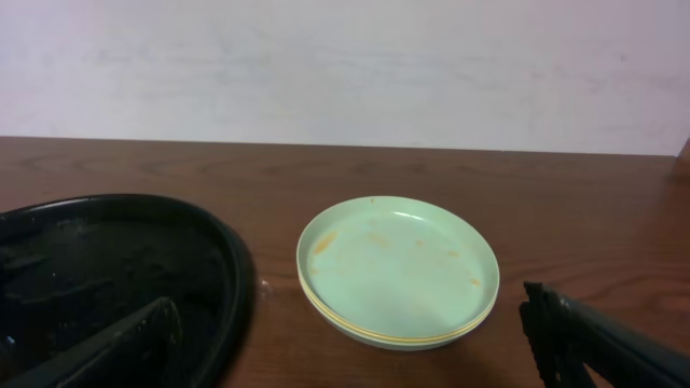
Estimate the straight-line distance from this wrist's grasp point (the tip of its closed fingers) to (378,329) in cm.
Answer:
20.6

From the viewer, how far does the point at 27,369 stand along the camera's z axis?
0.252 metres

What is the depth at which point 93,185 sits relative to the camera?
48.7 centimetres

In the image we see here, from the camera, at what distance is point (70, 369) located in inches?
2.41

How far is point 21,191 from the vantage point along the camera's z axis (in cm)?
47.3

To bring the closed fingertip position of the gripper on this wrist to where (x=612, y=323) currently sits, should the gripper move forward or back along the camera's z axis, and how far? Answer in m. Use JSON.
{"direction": "back", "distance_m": 0.025}

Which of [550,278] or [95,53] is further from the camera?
[95,53]

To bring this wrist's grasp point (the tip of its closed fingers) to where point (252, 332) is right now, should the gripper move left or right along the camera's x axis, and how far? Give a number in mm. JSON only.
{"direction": "left", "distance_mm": 73}

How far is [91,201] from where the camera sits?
16.07 inches

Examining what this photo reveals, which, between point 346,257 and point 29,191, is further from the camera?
point 29,191

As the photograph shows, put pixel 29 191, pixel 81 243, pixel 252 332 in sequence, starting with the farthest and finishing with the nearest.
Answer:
pixel 29 191, pixel 81 243, pixel 252 332

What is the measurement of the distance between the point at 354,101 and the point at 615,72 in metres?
0.414

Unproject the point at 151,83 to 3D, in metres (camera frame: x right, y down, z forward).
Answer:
(-0.315, -0.180, 0.574)

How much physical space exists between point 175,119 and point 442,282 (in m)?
0.519

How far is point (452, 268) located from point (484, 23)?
0.386m

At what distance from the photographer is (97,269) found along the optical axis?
338mm

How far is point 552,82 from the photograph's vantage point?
1.825 feet

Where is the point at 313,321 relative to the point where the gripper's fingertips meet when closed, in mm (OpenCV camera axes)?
(-24, 75, 203)

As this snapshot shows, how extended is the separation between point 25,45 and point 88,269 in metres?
0.452

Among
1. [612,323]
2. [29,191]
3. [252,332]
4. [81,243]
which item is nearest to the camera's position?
[612,323]

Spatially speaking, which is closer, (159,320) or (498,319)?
(159,320)

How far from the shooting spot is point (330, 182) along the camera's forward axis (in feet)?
1.650

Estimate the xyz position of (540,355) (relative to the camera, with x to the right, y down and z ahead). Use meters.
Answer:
(0.051, 0.041, 0.088)

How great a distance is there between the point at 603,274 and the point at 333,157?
385mm

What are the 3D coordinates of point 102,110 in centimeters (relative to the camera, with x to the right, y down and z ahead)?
(-41.4, -14.3, 60.1)

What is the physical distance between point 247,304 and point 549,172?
1.615 ft

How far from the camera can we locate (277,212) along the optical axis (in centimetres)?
43.5
